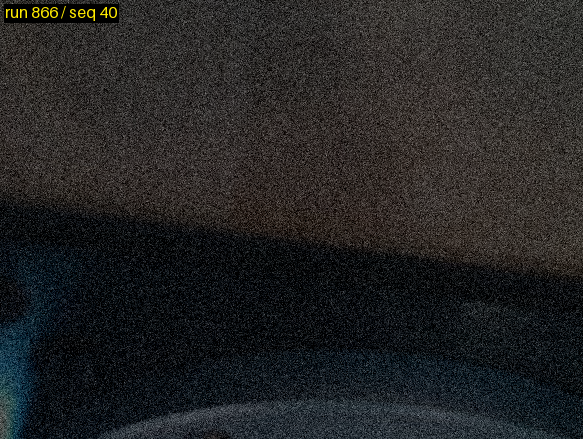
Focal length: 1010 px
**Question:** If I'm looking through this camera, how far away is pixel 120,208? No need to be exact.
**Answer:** 132 mm

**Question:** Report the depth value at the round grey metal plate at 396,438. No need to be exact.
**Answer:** 138 mm

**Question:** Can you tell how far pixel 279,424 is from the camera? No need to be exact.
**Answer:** 137 mm

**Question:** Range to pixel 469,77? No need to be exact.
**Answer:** 114 mm

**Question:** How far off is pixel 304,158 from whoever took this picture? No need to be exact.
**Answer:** 124 mm

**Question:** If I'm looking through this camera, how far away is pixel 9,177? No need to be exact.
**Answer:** 128 mm

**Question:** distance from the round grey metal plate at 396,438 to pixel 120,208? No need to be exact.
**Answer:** 48 mm

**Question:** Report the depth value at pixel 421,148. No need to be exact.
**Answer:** 122 mm

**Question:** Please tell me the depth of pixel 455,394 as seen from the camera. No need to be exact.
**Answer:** 133 mm

